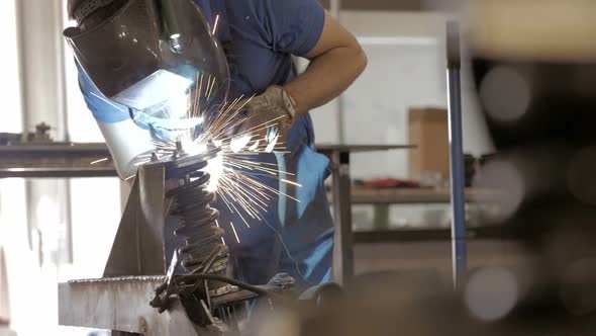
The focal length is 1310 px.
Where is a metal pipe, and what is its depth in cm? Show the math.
Position in the image: (457, 155)
Edge pixels: (453, 21), (459, 286)
Span in the image = sqrt((459 - 453)^2 + (286 - 21)^2) = 265 px
True span: about 75.9 cm
Distance = focal length * true span / span in the image = 1310 * 75.9 / 265 = 375.2 cm
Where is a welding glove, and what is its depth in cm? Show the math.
Position in the image: (265, 121)
Edge pixels: (237, 152), (287, 92)
Span in the image = sqrt((287 - 237)^2 + (152 - 92)^2) = 78 px
True span: about 17.1 cm
Distance = focal length * true span / span in the image = 1310 * 17.1 / 78 = 287.2 cm
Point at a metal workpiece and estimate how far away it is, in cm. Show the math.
Position in the image: (141, 228)
Edge pixels: (130, 274), (156, 165)
Span in the image = sqrt((156 - 130)^2 + (274 - 165)^2) = 112 px
True span: about 21.2 cm
Distance = focal length * true span / span in the image = 1310 * 21.2 / 112 = 248.0 cm
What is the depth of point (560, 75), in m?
1.502
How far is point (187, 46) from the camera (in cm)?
267.3
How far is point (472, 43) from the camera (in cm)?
151.0
